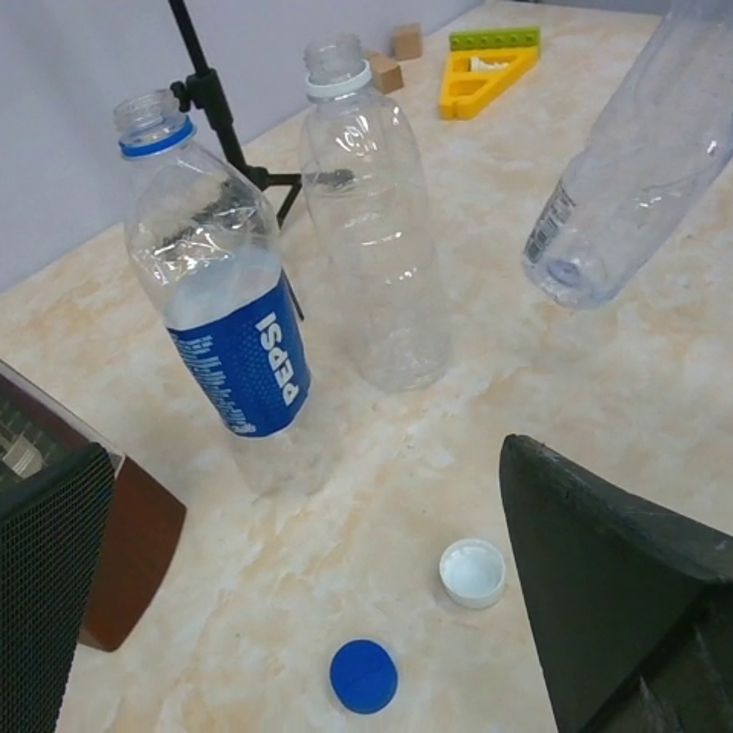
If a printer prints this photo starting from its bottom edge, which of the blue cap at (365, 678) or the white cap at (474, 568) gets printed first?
The blue cap.

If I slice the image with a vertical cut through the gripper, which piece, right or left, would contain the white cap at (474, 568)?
Right.

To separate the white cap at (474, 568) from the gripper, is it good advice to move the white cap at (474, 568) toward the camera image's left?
No.

